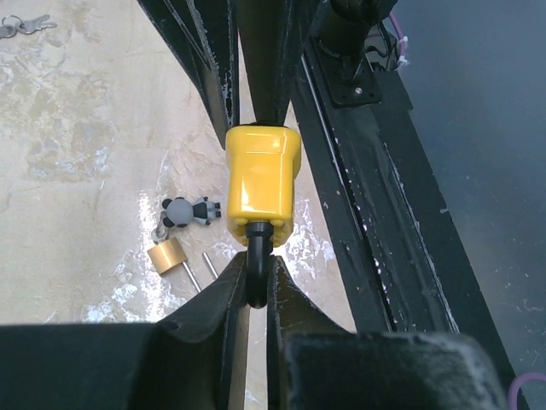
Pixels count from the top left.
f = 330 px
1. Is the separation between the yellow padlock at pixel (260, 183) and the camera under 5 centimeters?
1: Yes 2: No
2
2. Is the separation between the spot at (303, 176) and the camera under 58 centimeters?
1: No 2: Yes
2
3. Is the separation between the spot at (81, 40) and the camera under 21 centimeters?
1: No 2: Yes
1
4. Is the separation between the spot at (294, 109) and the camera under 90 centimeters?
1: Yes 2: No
1
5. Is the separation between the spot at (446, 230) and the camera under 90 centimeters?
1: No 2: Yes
2
